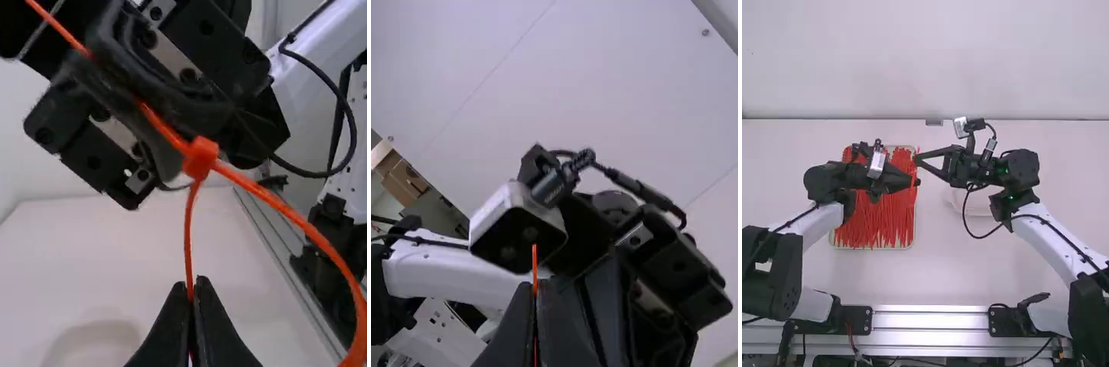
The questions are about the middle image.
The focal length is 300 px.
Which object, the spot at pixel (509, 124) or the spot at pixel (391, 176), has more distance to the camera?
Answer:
The spot at pixel (391, 176)
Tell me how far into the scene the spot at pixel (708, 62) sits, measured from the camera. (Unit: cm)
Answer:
72.6 cm
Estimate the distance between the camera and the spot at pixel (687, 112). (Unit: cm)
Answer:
75.2 cm
